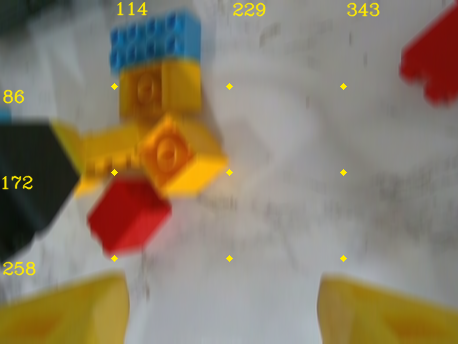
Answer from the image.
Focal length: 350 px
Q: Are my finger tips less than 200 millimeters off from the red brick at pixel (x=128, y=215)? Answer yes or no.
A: yes
